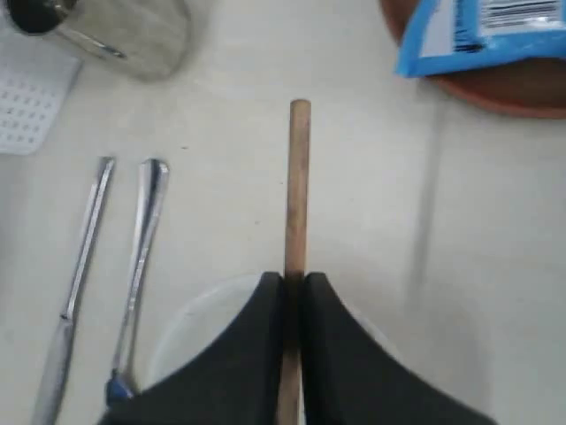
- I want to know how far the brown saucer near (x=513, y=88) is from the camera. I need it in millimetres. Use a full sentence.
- The camera sees the brown saucer near (x=513, y=88) at a depth of 184 millimetres.
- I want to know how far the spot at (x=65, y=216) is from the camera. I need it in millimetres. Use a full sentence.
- The camera sees the spot at (x=65, y=216) at a depth of 304 millimetres.
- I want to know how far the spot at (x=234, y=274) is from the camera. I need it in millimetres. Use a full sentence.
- The camera sees the spot at (x=234, y=274) at a depth of 247 millimetres.
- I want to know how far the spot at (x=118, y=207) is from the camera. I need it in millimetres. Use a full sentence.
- The camera sees the spot at (x=118, y=207) at a depth of 285 millimetres.
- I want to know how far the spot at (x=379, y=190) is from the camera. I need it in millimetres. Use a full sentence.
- The camera sees the spot at (x=379, y=190) at a depth of 217 millimetres.
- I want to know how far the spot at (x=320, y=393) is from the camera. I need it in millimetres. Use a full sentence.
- The camera sees the spot at (x=320, y=393) at a depth of 67 millimetres.
